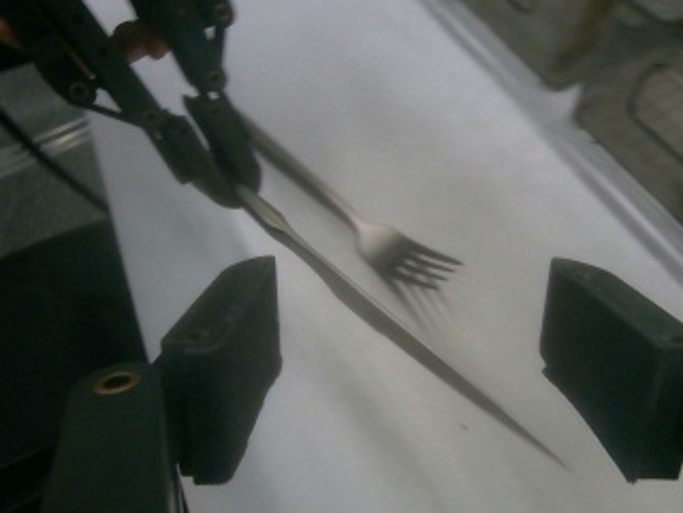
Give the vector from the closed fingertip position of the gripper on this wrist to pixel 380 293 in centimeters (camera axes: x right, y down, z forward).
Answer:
(0.4, 1.2, 11.6)

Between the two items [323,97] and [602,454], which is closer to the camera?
[602,454]

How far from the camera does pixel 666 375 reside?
0.065 metres

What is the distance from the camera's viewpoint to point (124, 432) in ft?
0.187

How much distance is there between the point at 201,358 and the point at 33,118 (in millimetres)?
1483

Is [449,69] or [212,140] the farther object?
[449,69]

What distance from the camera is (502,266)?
0.226m

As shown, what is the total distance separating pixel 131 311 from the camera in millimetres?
242

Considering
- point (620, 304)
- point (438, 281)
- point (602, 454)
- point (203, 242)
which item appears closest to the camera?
point (620, 304)

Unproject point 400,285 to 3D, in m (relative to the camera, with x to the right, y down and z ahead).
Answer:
(0.029, 0.014, 0.228)

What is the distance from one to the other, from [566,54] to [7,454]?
34.9 centimetres

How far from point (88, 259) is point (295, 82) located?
0.220 m

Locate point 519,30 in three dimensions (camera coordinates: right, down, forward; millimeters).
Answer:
(109, -138, 277)

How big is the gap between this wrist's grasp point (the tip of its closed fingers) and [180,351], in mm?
59

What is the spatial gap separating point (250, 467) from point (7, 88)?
1.547m

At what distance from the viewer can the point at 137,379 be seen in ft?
0.219

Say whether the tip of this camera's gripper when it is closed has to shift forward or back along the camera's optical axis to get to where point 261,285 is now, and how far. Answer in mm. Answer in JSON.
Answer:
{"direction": "back", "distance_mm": 22}

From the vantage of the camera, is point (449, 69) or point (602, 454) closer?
point (602, 454)

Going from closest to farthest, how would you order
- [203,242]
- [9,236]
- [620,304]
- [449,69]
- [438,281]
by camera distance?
[620,304]
[438,281]
[203,242]
[449,69]
[9,236]

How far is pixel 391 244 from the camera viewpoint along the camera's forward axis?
9.45 inches

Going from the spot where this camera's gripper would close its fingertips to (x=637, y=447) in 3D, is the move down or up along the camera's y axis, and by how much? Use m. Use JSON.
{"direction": "down", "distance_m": 0.023}

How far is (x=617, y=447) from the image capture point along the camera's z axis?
7.5 centimetres

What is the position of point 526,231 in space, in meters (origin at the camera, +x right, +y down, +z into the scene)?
(0.095, -0.013, 0.234)

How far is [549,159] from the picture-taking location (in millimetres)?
253

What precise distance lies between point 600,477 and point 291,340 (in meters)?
0.143

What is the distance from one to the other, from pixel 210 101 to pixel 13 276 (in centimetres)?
31.5

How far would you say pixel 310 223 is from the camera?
0.252m
